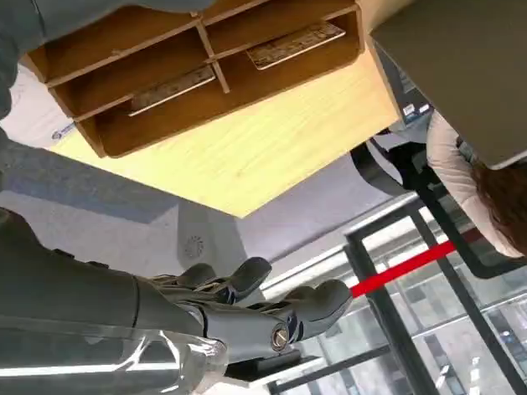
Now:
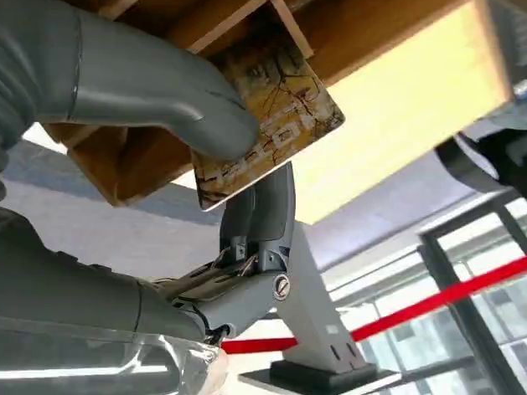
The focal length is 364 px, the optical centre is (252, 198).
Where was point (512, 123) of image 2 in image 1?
[413, 137]
